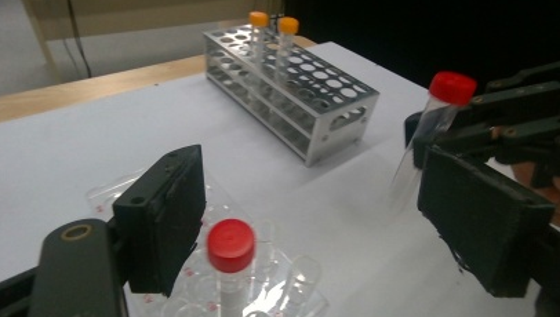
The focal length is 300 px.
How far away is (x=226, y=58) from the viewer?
1.389 ft

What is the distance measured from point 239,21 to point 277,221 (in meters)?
1.70

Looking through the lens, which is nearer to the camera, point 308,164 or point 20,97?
point 308,164

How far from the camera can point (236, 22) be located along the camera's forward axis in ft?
5.69

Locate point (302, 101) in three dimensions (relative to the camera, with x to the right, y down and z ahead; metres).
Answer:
(0.024, -0.061, 0.320)

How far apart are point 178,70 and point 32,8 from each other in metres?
1.14

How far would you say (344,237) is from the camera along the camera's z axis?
0.928 ft

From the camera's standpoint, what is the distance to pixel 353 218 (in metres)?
0.30

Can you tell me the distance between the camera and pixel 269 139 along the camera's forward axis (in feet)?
1.24

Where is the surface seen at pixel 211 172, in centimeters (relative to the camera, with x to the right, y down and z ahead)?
(-7.4, 1.6, 32.6)

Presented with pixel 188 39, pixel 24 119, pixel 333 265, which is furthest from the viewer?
pixel 188 39

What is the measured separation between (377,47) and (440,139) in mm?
1195

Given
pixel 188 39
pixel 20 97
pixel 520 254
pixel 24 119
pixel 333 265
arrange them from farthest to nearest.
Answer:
pixel 188 39 > pixel 20 97 > pixel 24 119 > pixel 333 265 > pixel 520 254

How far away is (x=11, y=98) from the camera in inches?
16.27

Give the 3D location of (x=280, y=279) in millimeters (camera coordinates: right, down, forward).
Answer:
(0, 71, 177)

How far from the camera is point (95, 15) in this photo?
1.32 meters

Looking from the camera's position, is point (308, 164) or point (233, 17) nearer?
point (308, 164)

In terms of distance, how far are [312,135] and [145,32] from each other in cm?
248.8

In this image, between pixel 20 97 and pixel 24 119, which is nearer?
pixel 24 119

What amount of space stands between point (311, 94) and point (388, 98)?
221 mm

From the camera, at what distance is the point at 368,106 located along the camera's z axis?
1.175ft

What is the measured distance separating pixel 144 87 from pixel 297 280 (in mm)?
415

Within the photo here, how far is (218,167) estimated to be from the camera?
0.33 metres
